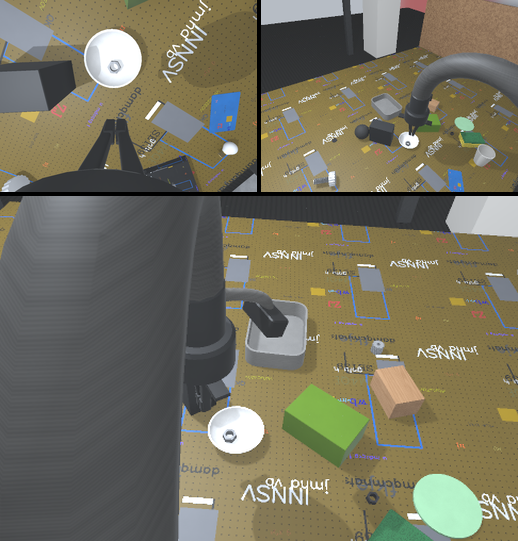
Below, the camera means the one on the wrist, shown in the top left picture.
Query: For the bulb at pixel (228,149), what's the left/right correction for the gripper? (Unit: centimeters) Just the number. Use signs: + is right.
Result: +22.0
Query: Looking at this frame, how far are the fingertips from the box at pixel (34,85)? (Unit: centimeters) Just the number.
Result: 9.9
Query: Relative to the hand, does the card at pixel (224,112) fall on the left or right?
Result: right
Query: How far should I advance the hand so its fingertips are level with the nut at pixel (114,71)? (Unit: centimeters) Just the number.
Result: 11.1
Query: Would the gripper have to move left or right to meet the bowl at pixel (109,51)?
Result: left
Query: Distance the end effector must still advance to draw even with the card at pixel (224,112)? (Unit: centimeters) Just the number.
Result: 12.3
